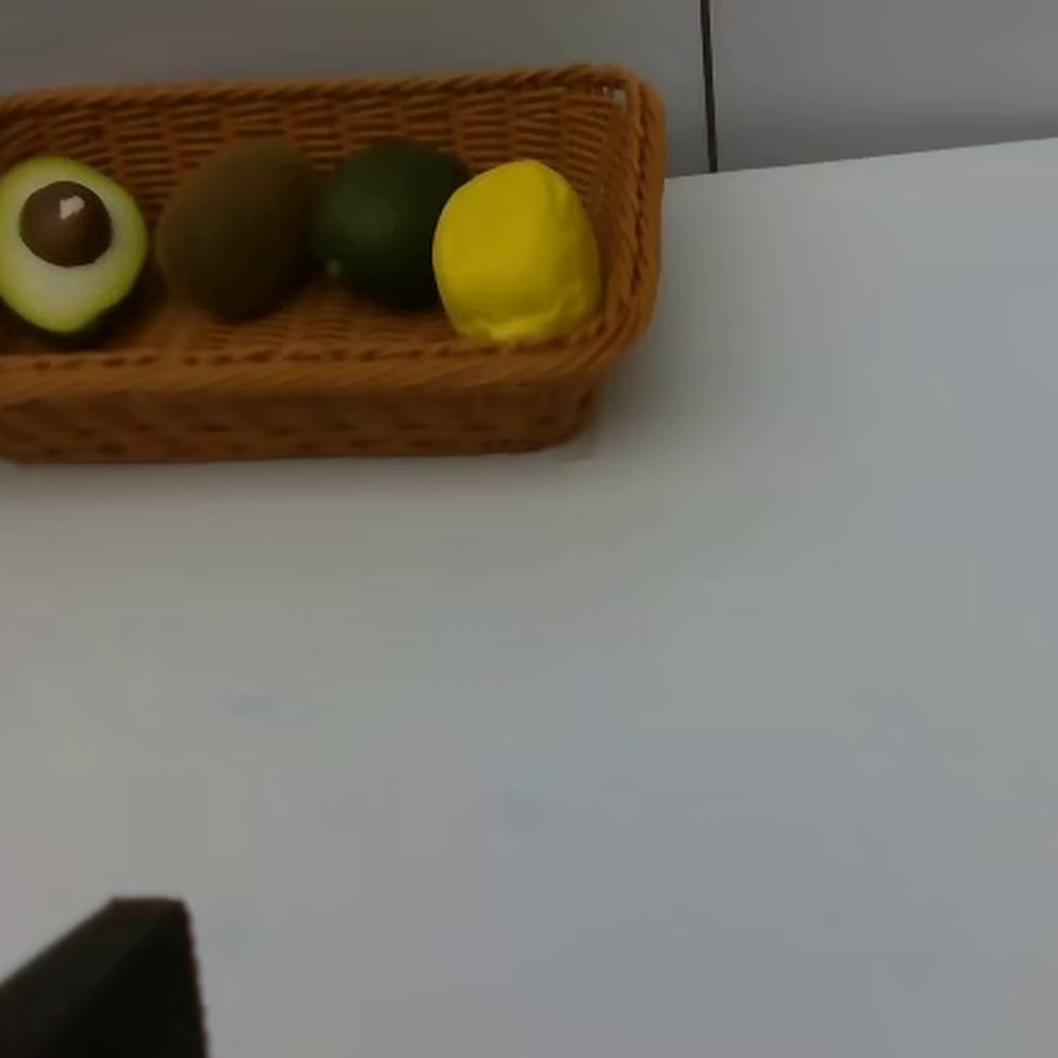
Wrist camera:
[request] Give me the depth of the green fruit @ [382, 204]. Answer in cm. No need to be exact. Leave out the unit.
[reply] 54
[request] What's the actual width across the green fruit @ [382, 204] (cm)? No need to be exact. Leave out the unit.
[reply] 5
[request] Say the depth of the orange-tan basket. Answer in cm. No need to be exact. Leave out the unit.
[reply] 47
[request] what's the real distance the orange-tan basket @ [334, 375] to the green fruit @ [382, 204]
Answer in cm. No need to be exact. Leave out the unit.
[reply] 10
